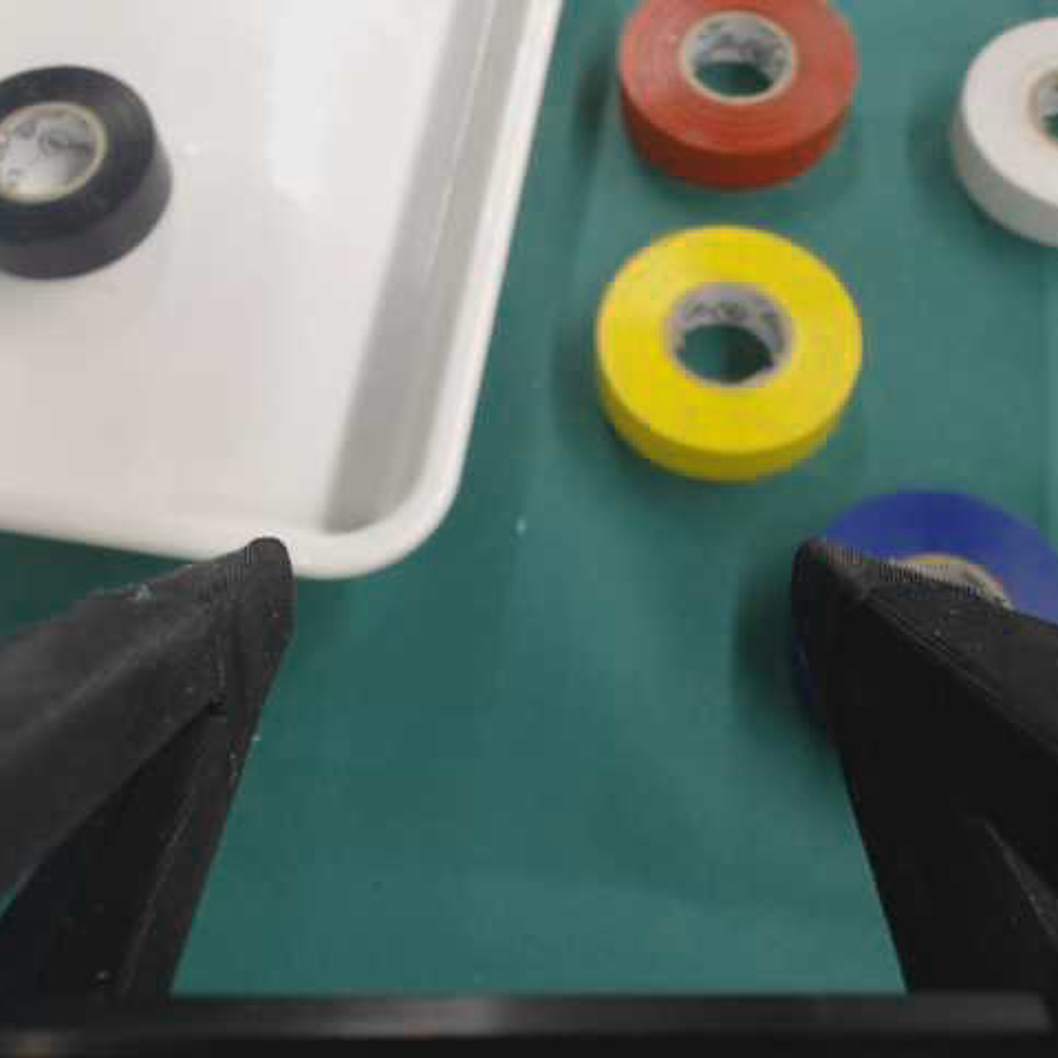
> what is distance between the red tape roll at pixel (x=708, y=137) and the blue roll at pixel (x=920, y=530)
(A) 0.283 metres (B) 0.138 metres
(B)
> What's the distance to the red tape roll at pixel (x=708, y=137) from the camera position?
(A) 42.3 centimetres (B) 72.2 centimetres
(A)
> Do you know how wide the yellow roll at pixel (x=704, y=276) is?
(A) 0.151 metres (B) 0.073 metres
(B)
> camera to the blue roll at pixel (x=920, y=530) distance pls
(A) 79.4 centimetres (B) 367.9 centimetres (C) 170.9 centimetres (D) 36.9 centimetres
(D)
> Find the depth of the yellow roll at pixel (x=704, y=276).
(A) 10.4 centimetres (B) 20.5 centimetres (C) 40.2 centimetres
(C)
